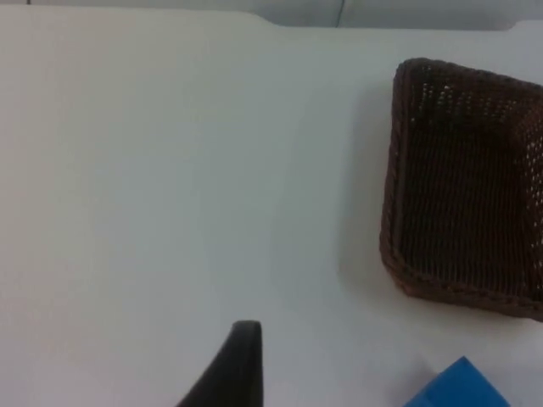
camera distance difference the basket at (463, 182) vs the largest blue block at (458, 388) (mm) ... 169
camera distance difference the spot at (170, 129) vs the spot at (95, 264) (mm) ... 100
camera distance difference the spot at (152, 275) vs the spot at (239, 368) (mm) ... 329
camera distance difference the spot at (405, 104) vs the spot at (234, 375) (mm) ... 419
